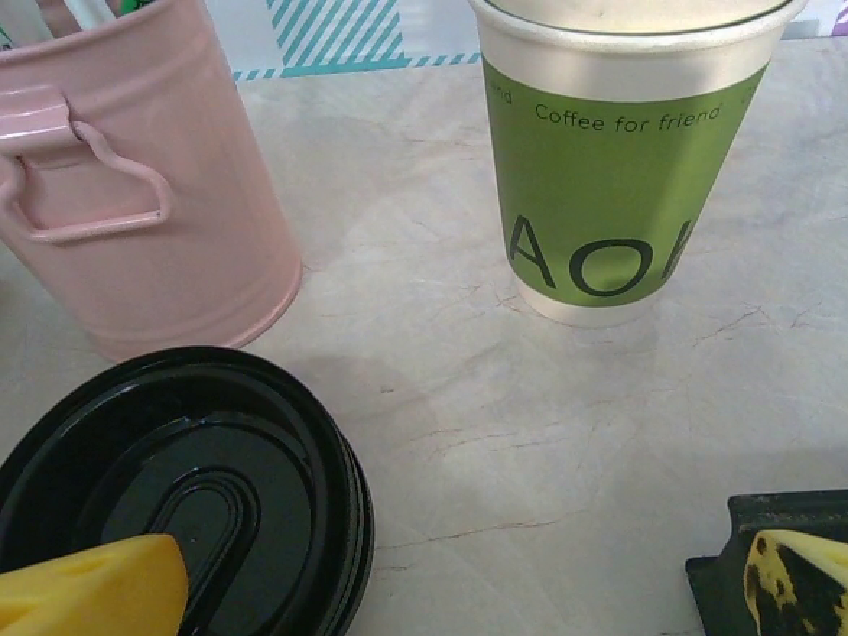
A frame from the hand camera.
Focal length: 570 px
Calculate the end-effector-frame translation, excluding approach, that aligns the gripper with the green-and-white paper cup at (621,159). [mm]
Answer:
43 mm to the right, 51 mm up
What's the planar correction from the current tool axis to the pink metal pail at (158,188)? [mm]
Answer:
86 mm to the left, 43 mm up
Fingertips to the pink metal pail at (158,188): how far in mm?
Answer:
around 135 mm
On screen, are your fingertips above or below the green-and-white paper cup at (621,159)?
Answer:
below
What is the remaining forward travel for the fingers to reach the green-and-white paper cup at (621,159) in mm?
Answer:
around 92 mm
